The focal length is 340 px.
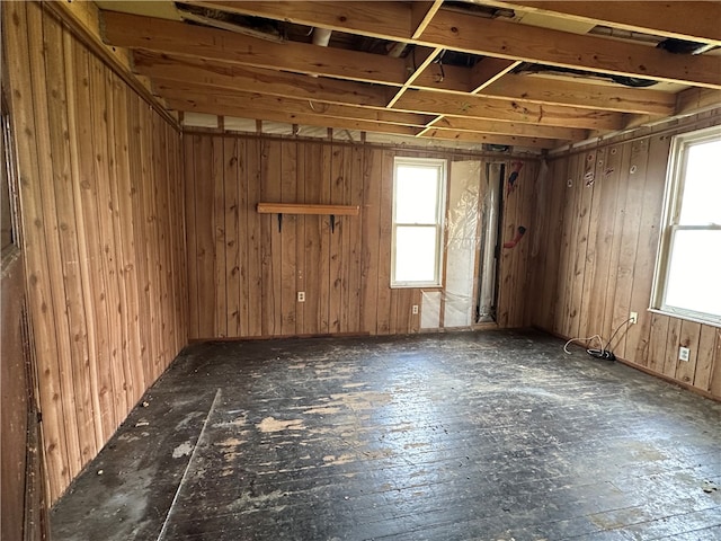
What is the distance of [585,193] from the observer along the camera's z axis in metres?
3.94

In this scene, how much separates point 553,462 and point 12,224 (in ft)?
8.70

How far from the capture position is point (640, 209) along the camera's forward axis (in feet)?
10.9

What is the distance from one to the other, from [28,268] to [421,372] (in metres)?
2.79

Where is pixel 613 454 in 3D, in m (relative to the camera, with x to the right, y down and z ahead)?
(1.51, 1.10, 2.03)

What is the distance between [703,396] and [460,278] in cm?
243

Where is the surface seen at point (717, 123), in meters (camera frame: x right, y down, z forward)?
(2.88, -1.19, 2.74)

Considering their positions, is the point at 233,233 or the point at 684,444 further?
the point at 233,233

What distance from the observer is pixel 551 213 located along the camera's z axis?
4.43 meters

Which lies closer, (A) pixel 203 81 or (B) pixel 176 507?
(B) pixel 176 507

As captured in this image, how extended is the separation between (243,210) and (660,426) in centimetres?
406

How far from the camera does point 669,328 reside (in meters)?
3.05

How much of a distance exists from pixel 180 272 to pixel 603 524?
3.74 meters

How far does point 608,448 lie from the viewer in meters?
2.10

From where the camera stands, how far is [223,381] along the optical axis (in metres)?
2.88

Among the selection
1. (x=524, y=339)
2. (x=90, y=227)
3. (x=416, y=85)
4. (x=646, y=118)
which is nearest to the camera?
(x=90, y=227)

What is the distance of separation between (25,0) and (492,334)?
474 cm

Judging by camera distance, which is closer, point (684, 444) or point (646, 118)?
point (684, 444)

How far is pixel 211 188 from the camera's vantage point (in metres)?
3.68

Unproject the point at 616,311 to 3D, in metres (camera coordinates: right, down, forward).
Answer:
(2.69, 0.43, 3.56)

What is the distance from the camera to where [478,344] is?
4.00 meters

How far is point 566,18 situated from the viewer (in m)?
1.76

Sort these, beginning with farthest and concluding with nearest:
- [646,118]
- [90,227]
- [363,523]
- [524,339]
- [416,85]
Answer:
[524,339] > [646,118] > [416,85] > [90,227] > [363,523]
